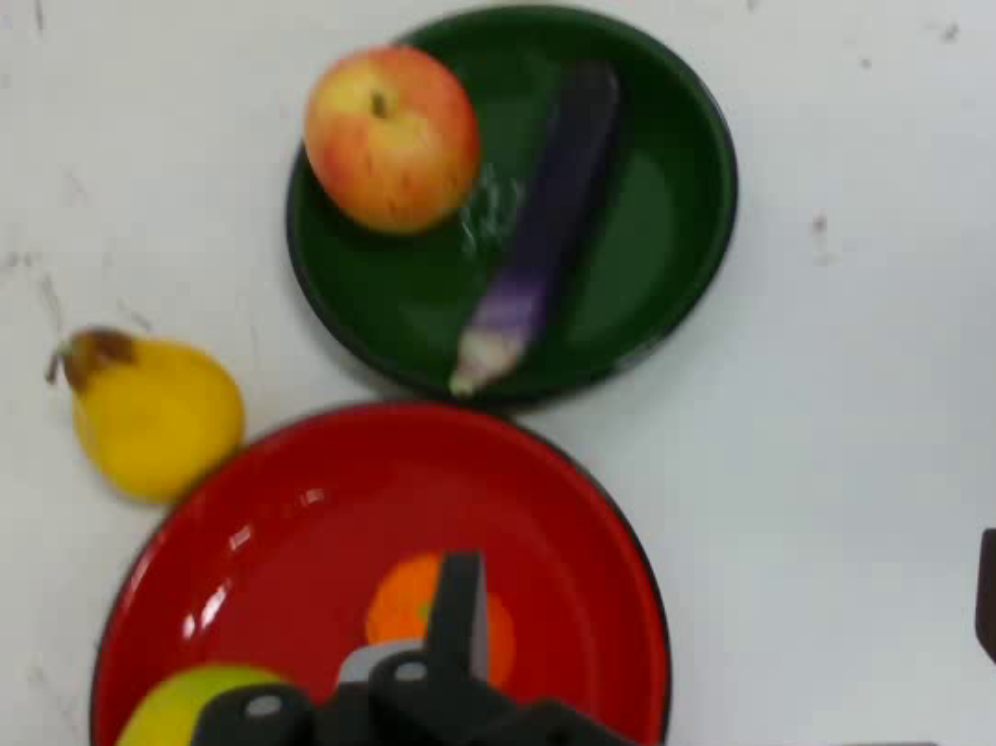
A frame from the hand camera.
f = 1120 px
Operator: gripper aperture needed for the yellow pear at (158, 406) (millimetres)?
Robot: 78 millimetres
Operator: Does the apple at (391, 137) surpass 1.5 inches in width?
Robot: yes
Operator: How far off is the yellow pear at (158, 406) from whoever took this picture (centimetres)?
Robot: 47.7 centimetres
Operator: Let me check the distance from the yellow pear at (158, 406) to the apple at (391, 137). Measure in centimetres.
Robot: 15.8 centimetres
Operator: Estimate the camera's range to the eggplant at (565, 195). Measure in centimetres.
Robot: 51.3 centimetres
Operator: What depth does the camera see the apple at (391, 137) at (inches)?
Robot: 20.0 inches
